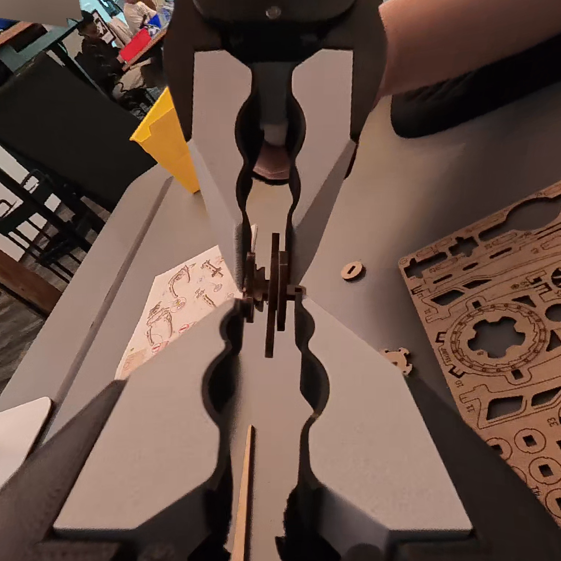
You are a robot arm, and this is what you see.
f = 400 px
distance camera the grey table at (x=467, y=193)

27.3 cm or so.

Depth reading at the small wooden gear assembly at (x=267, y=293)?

I'd say 15.0 cm.

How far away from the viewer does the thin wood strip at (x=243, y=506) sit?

Depth: 19.5 cm.

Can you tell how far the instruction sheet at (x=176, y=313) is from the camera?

That's 38.1 cm.

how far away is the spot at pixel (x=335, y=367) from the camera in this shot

The spot at pixel (x=335, y=367) sits about 9.6 cm away.

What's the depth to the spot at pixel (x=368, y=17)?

18.9 cm.

